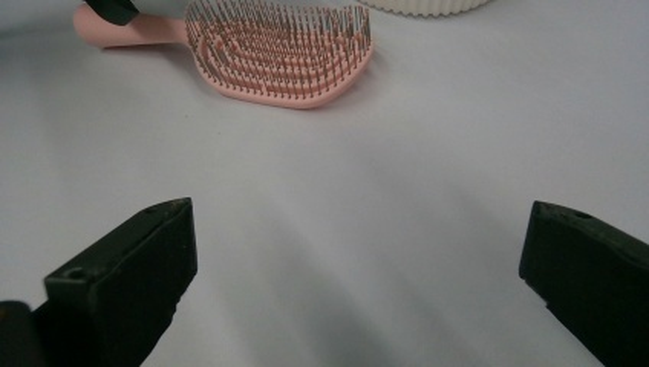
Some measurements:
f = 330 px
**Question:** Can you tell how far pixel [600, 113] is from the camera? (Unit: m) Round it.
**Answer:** 0.18 meters.

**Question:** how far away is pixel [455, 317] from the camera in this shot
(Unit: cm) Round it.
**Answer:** 13 centimeters.

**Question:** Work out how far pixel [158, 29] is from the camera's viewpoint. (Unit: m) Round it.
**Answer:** 0.23 meters.

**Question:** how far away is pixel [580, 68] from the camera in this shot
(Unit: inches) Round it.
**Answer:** 8 inches.

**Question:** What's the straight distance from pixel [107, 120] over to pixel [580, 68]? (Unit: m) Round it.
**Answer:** 0.30 meters.

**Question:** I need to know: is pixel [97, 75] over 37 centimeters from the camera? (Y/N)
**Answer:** N.

